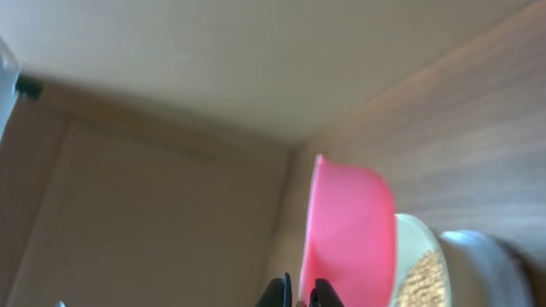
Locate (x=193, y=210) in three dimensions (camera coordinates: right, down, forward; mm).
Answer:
(-215, 159, 1102)

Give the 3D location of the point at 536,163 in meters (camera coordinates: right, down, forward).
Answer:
(0.251, 0.010, 0.352)

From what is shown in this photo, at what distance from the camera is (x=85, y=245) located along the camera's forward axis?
103.2 cm

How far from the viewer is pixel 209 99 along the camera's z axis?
3.212 ft

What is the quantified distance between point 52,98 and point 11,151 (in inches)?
6.55

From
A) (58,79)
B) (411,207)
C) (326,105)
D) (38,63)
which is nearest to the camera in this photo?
(411,207)

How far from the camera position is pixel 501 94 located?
420 mm

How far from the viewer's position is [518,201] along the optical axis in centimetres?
35.9

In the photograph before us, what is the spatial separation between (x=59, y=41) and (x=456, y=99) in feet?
2.602

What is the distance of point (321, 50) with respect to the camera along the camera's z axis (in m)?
0.626

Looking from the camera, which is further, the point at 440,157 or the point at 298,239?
the point at 298,239

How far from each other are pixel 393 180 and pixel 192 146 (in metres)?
0.686

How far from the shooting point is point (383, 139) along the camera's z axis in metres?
0.655

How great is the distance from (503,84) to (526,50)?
0.136 feet

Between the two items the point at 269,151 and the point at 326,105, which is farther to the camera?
the point at 269,151

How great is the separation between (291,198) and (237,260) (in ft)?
0.779

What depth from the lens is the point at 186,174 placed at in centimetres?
111.6

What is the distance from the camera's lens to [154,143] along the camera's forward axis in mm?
1113

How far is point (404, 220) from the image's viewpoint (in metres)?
0.361

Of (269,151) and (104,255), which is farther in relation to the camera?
(269,151)

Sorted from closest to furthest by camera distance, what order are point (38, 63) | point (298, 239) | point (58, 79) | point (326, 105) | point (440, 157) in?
point (440, 157) → point (326, 105) → point (298, 239) → point (38, 63) → point (58, 79)

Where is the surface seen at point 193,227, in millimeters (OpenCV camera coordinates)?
(-214, 204, 1094)

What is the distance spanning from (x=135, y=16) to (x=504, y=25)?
0.561 metres
